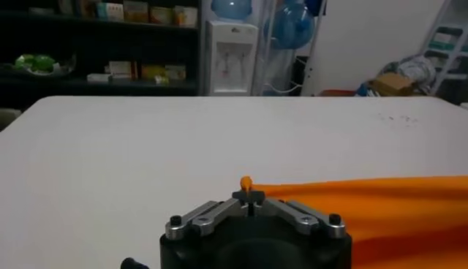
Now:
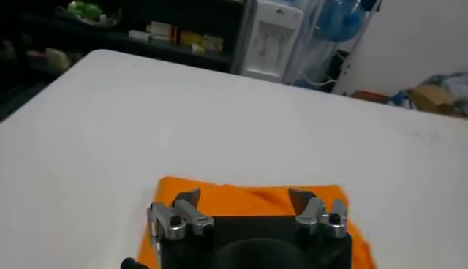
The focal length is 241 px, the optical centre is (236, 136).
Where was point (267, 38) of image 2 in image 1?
[227, 57]
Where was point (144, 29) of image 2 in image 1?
[103, 71]
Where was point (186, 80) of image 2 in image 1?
[150, 111]
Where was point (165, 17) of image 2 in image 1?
[121, 55]
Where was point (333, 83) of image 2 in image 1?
[300, 88]
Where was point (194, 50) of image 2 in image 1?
[158, 82]
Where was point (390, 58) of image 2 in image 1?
[345, 55]
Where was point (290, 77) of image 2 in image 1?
[258, 90]
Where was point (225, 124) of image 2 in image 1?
[198, 147]
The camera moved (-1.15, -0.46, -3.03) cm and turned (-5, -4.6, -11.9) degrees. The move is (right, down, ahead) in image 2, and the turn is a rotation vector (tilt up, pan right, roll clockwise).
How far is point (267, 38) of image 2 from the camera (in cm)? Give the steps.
In image 1: (227, 57)
Lens distortion: small
Corrected for the turn = (227, 57) rotated by (5, 4.6, 11.9) degrees = (266, 35)
Parallax in y = 35 - 38 = -3 px, too small to triangulate
Depth by eye: about 154.7 cm
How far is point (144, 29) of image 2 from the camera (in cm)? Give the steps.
In image 1: (103, 71)
Lens distortion: small
Corrected for the turn = (103, 71) rotated by (5, 4.6, 11.9) degrees = (141, 27)
Parallax in x = 141 - 144 = -3 px, too small to triangulate
Depth by eye: about 174.0 cm
